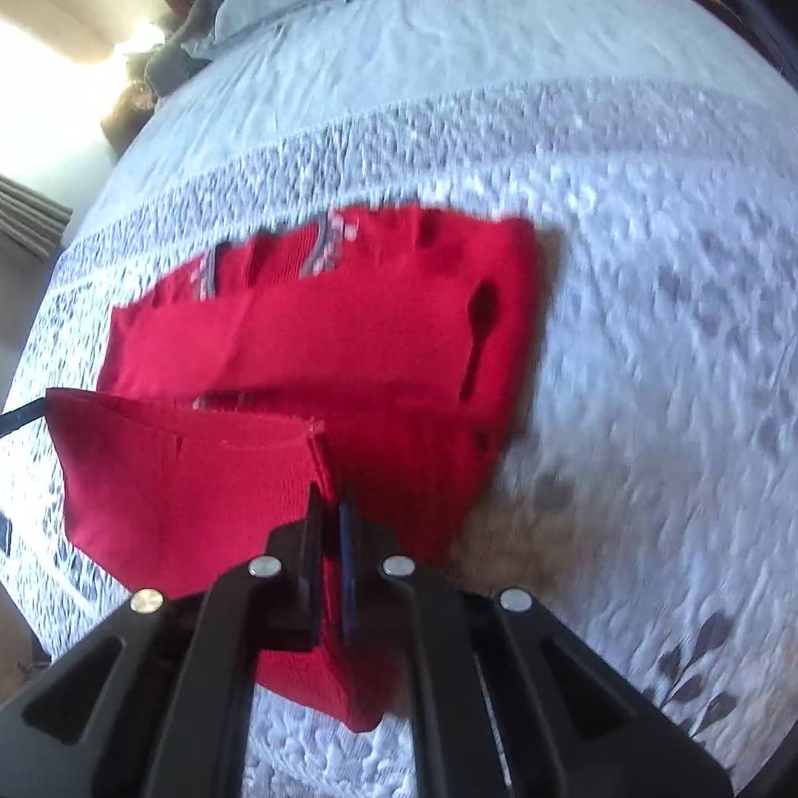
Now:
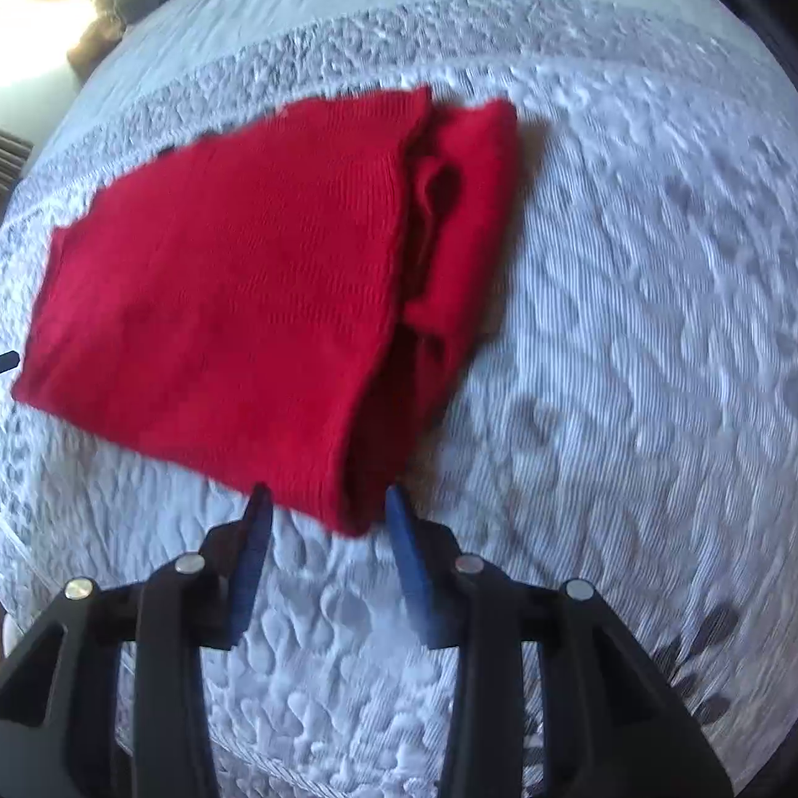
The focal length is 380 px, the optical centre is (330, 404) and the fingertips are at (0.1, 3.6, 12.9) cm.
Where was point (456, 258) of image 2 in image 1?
[494, 367]
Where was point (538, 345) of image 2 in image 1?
[557, 431]
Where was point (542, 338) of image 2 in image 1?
[559, 425]
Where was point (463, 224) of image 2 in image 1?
[499, 336]
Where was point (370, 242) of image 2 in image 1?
[427, 354]
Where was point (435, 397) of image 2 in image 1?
[482, 477]
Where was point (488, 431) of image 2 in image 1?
[521, 500]
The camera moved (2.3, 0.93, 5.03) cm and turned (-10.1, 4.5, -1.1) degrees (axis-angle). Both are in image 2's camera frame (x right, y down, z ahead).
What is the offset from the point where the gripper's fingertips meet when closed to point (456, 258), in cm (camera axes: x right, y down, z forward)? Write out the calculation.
Match in image 1: (494, 367)
Lens distortion: too large to triangulate
Depth ~ 15.5 cm
Right of the camera ~ 5.7 cm
Down from the camera ~ -6.5 cm
Offset = (right, down, depth) - fingertips = (5.7, -6.5, 15.5) - (0.1, 3.6, 12.9) = (5.6, -10.1, 2.6) cm
Between the fingers? no
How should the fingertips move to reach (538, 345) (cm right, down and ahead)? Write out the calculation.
Match in image 1: (557, 431)
Lens distortion: too large to triangulate
Depth ~ 14.0 cm
Right of the camera ~ 8.7 cm
Down from the camera ~ -2.5 cm
Offset = (right, down, depth) - fingertips = (8.7, -2.5, 14.0) - (0.1, 3.6, 12.9) = (8.6, -6.1, 1.1) cm
Between the fingers? no
